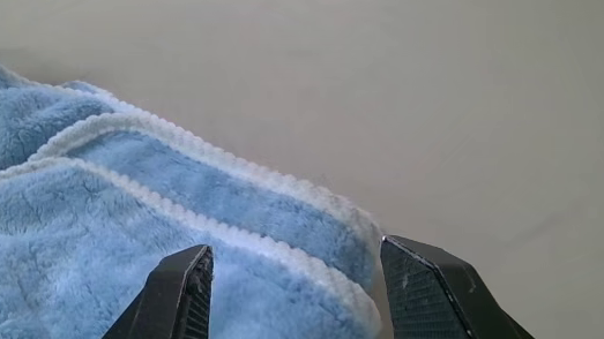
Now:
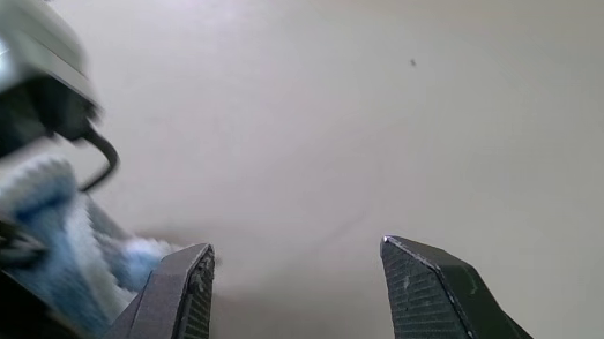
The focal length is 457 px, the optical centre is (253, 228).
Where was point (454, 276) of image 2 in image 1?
on the gripper
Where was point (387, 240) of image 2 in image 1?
on the gripper
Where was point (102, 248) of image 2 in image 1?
moved
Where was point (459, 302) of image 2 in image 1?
on the gripper
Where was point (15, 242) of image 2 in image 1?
moved
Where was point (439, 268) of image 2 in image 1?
on the gripper
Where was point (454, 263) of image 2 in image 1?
on the gripper
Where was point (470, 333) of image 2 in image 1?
on the gripper
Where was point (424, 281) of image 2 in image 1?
on the gripper
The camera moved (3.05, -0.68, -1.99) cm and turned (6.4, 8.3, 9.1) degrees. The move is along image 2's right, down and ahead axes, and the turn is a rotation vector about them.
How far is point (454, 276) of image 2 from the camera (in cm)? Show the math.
Same point in image 1: it moves with the camera, so can't triangulate
Depth by eye ≈ 7.4 cm
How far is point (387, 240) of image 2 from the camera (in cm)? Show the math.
Same point in image 1: it moves with the camera, so can't triangulate
Depth by eye ≈ 10.3 cm
